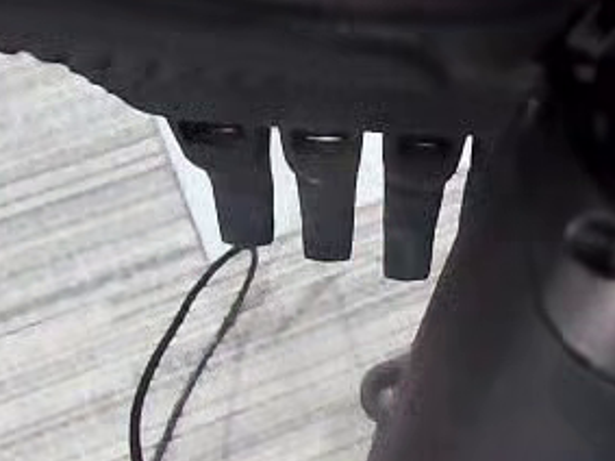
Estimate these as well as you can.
Between the surface at x=177, y=381 and the surface at x=294, y=255, the distance is 16.2 centimetres.
The surface at x=177, y=381 lies at roughly 64.0 centimetres from the camera.
By my estimate, the surface at x=316, y=342 is 62.8 centimetres from the camera.
Between the surface at x=209, y=255 and the surface at x=474, y=231, the lens is nearest to the surface at x=474, y=231.
The surface at x=294, y=255 lies at roughly 63.9 centimetres from the camera.
The image puts the surface at x=305, y=368 at a depth of 62.7 centimetres.
By my estimate, the surface at x=296, y=298 is 63.5 centimetres from the camera.
